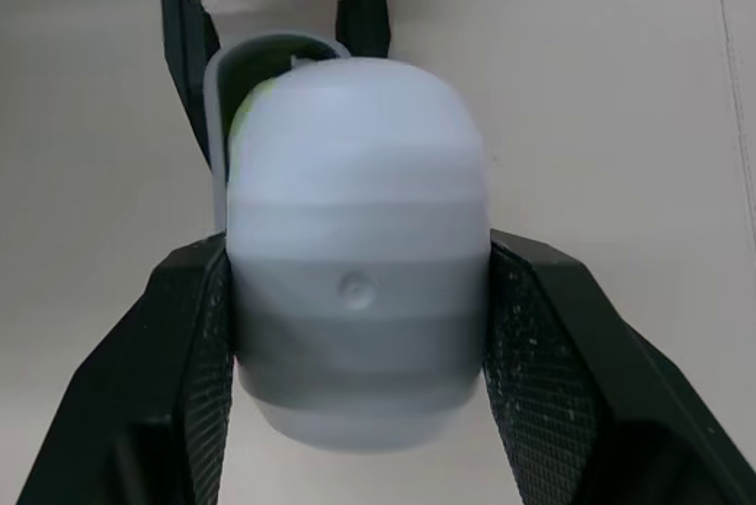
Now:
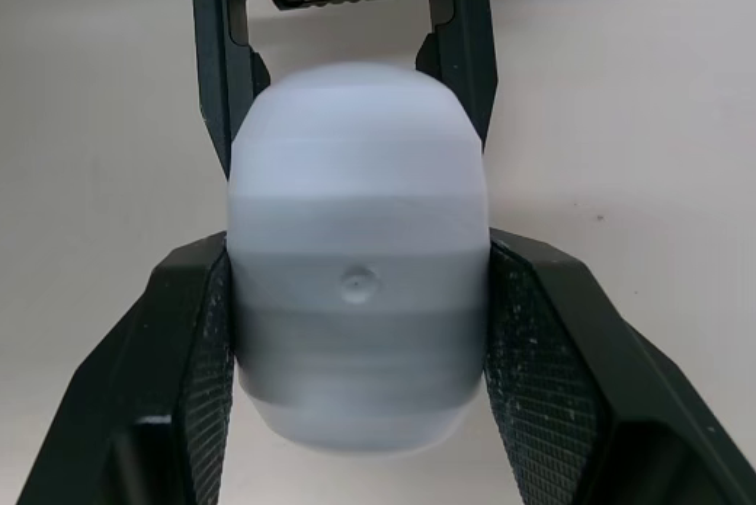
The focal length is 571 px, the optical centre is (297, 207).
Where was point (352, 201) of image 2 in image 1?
moved
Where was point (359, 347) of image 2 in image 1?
moved
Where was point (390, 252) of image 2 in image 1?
moved
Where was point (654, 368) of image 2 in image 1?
on the gripper
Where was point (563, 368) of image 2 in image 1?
on the gripper
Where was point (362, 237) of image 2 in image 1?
moved
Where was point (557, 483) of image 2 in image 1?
on the gripper
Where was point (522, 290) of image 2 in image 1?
on the gripper
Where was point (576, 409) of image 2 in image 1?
on the gripper
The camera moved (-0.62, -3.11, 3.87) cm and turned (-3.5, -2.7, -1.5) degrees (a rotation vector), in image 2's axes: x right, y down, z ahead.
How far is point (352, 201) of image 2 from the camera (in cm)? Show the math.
In image 1: it moved, so can't triangulate
Depth ≈ 7.8 cm
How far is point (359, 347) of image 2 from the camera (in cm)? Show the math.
In image 1: it moved, so can't triangulate
Depth ≈ 8.1 cm
